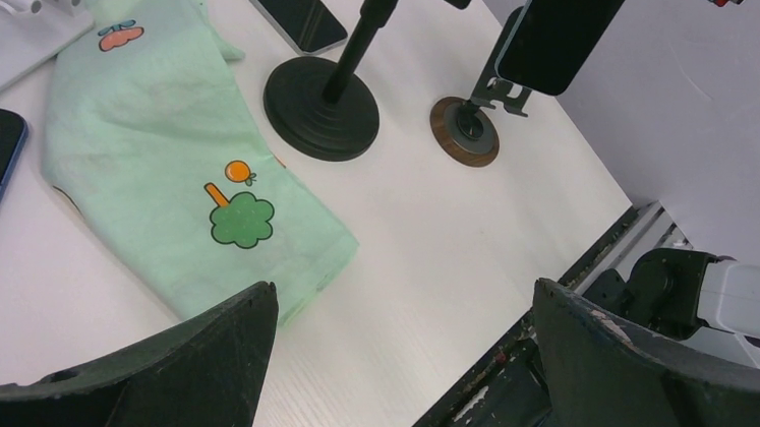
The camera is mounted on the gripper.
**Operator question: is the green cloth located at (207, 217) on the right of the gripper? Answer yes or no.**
no

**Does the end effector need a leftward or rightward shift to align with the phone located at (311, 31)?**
left

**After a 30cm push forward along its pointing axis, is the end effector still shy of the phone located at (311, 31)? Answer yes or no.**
yes

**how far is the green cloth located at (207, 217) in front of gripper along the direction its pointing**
138mm

